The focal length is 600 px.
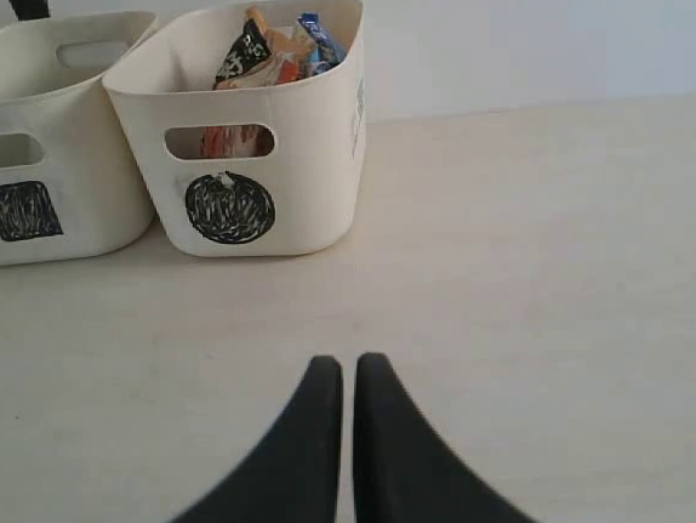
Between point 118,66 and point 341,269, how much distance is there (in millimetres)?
226

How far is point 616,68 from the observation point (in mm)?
635

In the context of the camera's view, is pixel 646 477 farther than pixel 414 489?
Yes

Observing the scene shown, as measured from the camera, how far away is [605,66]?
63.3 cm

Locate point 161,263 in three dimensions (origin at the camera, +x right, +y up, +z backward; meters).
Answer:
(-0.153, -0.002, -0.495)

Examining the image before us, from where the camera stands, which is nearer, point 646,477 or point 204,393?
point 646,477

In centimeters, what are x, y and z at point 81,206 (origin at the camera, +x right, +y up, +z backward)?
(-21.0, 4.3, -47.7)

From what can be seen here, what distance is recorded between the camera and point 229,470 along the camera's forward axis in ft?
1.074

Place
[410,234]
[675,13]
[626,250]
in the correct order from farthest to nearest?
1. [675,13]
2. [410,234]
3. [626,250]

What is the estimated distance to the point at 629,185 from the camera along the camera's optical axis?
511 mm

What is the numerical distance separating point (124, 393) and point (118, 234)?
0.172 m

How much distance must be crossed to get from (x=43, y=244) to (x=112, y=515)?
0.264m

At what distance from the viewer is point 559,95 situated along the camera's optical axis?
655 mm

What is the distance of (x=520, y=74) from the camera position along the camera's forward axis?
642mm

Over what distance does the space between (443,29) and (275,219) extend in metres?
0.308

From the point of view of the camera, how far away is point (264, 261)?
18.94 inches

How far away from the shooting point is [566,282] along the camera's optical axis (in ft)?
1.373

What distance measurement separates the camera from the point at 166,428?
1.165 ft

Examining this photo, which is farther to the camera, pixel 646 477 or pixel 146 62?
pixel 146 62

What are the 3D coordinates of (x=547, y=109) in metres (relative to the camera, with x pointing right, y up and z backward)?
(0.221, 0.168, -0.657)

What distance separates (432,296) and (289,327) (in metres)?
0.102

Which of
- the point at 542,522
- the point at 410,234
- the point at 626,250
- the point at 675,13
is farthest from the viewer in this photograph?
the point at 675,13

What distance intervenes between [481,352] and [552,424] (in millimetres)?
62
